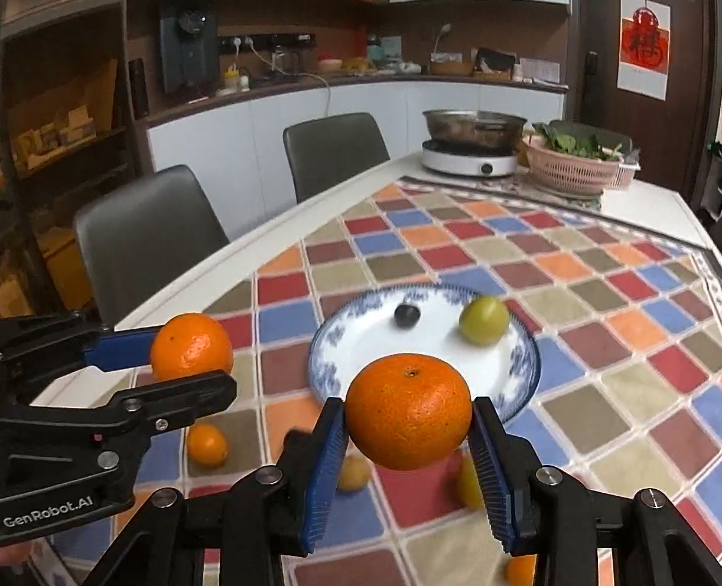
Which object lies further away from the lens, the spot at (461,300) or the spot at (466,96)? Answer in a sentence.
The spot at (466,96) sits farther back.

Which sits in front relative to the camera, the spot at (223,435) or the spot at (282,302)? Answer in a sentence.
It's the spot at (223,435).

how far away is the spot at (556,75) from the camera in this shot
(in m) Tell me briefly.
Roughly 1.588 meters.

